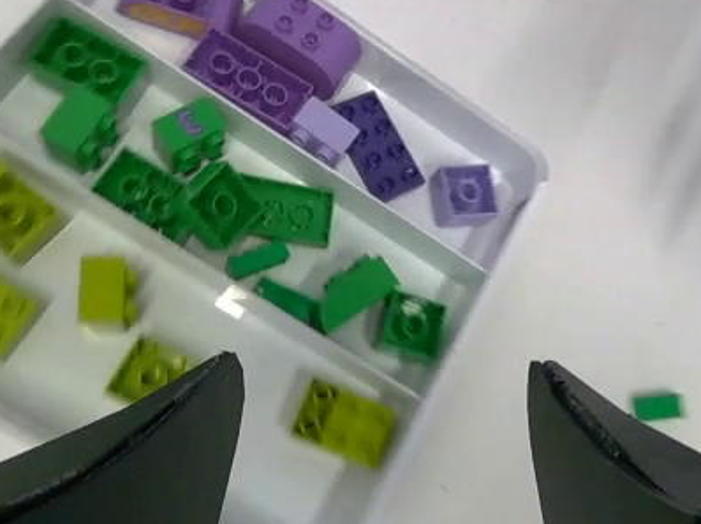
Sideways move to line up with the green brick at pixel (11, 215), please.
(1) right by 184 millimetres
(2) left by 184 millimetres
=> (2) left by 184 millimetres
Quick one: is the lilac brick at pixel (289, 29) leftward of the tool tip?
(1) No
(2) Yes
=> (2) Yes
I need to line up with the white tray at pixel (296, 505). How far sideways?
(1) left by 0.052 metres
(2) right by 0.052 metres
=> (1) left by 0.052 metres
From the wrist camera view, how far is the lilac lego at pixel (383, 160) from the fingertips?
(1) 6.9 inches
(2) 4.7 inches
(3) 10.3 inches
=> (3) 10.3 inches
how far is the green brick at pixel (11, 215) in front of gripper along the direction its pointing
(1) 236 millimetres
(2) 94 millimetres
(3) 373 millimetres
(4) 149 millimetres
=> (4) 149 millimetres
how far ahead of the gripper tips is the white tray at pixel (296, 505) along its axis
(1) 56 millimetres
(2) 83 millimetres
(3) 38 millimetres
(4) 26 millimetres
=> (1) 56 millimetres
